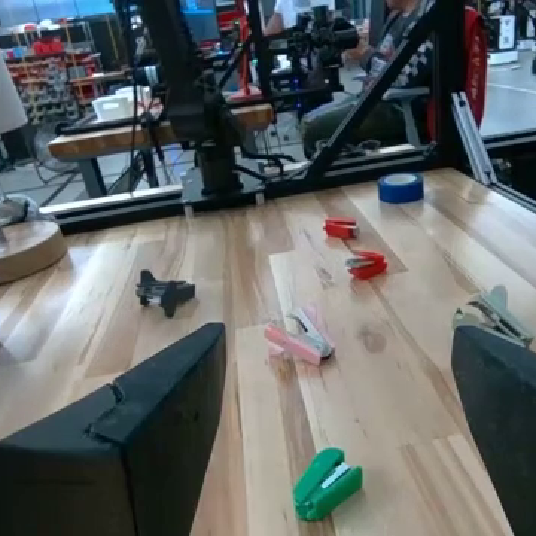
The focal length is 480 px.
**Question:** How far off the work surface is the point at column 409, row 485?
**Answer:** 0 millimeters

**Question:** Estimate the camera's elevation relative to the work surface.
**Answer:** 239 millimeters

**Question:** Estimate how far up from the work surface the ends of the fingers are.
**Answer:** 170 millimeters

